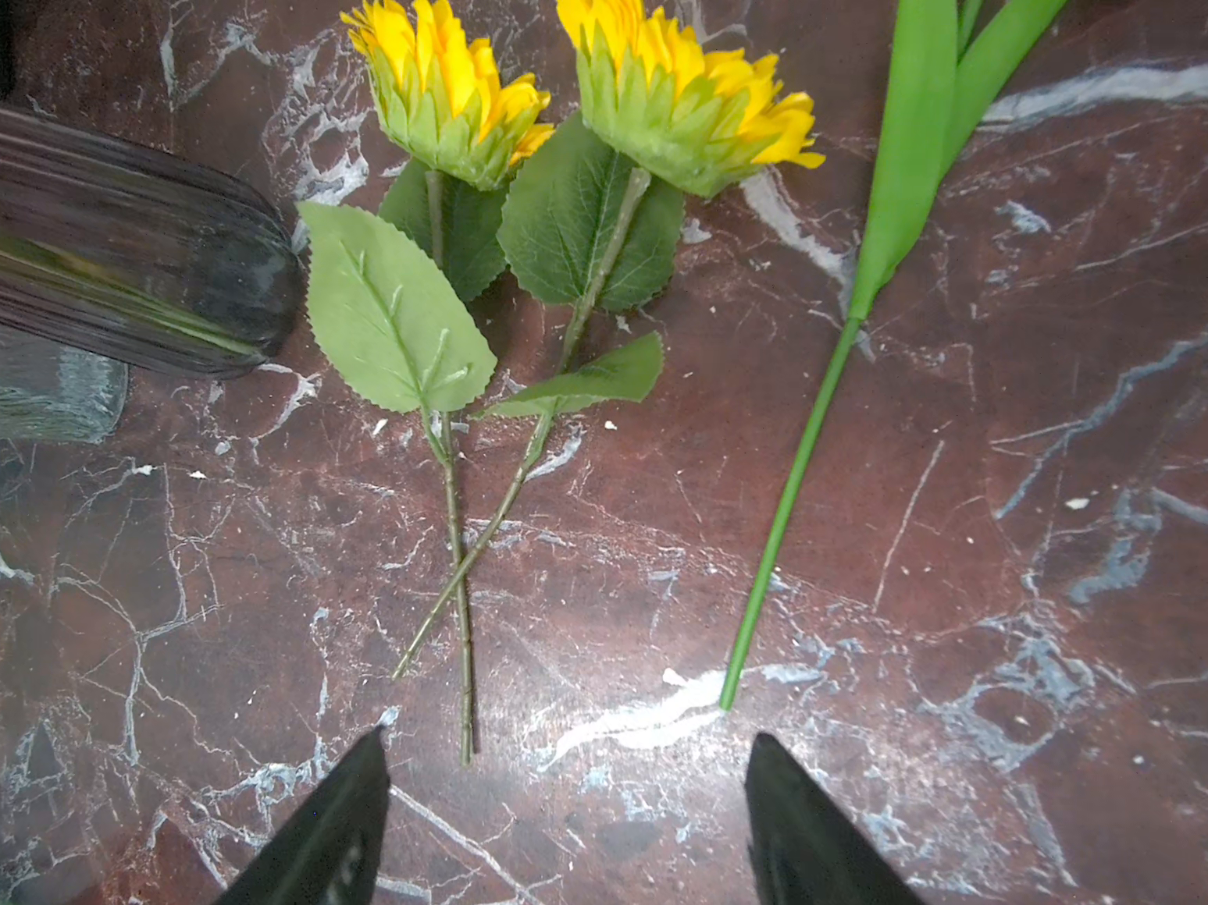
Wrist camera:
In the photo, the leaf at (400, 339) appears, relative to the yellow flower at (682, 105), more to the left.
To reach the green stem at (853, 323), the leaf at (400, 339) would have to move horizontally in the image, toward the right.
